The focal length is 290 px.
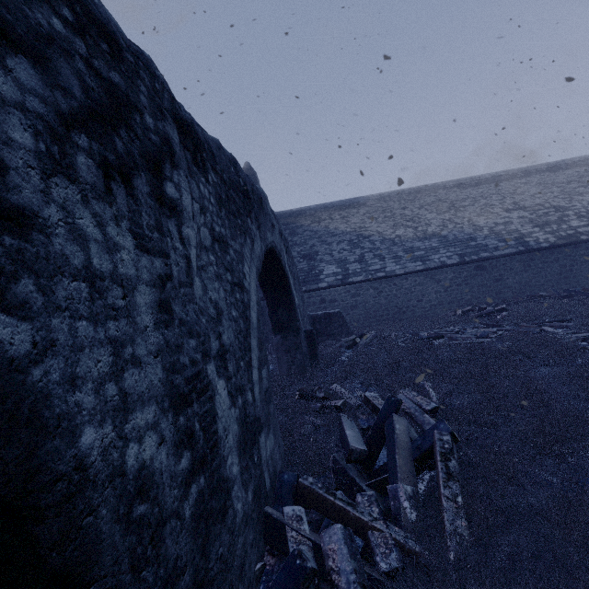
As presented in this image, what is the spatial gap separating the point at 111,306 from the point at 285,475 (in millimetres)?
2866

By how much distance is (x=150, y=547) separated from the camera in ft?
3.76

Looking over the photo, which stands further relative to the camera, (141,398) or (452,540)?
(452,540)

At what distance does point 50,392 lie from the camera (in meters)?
0.87

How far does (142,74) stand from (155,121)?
0.95 ft

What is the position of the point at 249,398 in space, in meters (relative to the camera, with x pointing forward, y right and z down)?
(2.91, -0.44, 1.02)

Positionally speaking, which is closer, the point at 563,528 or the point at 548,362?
the point at 563,528

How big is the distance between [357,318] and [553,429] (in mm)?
11868

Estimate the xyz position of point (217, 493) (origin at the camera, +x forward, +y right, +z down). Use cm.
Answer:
(183, -48, 124)

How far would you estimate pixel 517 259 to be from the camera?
15273mm

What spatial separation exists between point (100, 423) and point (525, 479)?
3.83 meters

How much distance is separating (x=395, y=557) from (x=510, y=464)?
170cm

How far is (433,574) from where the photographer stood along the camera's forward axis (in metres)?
2.05

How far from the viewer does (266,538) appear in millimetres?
2568

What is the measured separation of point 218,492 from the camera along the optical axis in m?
1.85

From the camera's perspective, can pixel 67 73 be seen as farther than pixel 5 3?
Yes

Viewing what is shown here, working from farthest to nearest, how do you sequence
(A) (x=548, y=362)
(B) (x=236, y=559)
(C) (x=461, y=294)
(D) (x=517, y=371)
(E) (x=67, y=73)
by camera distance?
1. (C) (x=461, y=294)
2. (A) (x=548, y=362)
3. (D) (x=517, y=371)
4. (B) (x=236, y=559)
5. (E) (x=67, y=73)

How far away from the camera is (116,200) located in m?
1.38

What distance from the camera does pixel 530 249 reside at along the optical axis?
15.1 meters

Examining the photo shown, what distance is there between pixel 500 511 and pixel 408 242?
16072mm

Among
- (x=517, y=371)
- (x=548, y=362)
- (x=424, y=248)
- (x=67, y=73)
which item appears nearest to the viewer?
(x=67, y=73)

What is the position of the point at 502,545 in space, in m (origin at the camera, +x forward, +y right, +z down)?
(2.24, 1.59, 1.91)

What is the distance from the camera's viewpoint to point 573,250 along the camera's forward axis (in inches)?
599
